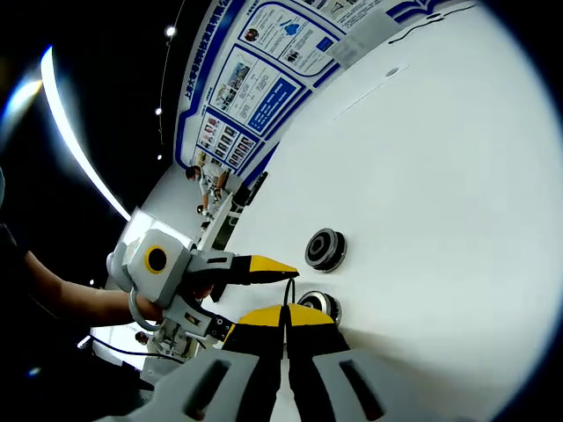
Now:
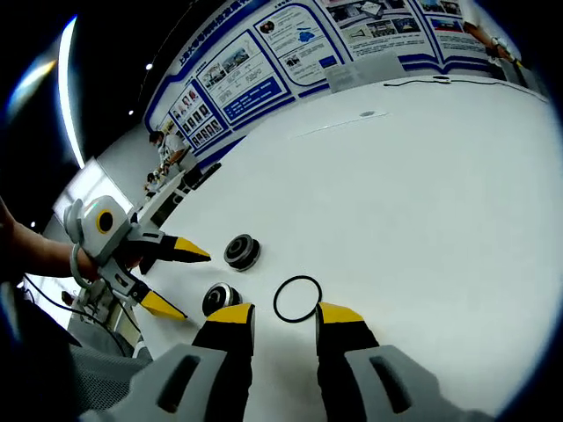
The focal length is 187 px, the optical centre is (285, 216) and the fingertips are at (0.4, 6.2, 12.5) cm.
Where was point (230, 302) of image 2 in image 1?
[328, 311]
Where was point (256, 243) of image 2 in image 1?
[340, 236]
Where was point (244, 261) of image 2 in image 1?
[332, 259]
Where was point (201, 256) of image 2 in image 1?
[286, 273]
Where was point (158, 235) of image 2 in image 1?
[226, 258]
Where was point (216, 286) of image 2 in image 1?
[306, 296]
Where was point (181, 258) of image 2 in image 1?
[261, 279]
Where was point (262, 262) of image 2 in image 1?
[352, 255]
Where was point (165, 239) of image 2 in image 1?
[236, 261]
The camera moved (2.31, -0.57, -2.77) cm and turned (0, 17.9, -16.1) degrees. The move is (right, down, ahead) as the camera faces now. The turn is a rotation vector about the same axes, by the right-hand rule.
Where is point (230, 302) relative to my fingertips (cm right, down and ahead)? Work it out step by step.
Same point in image 1: (328, 311)
Lens distortion: too large to triangulate
Estimated depth ≈ 15.6 cm
Right of the camera ≈ -5.1 cm
Down from the camera ≈ 8.0 cm
Offset = (right, down, depth) - fingertips = (-5.1, 8.0, 15.6) - (0.4, 6.2, 12.5) = (-5.5, 1.8, 3.1) cm
Between the fingers? no
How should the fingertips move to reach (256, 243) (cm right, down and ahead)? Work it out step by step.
Same point in image 1: (340, 236)
Lens distortion: too large to triangulate
Estimated depth ≈ 21.1 cm
Right of the camera = (x - centre x) × depth / focal length = (256 - 285) × 21.1 / 187 = -3.3 cm
Down from the camera = (y - centre y) × depth / focal length = (243 - 216) × 21.1 / 187 = 3.0 cm
Offset = (right, down, depth) - fingertips = (-3.3, 3.0, 21.1) - (0.4, 6.2, 12.5) = (-3.7, -3.2, 8.6) cm
Between the fingers? no
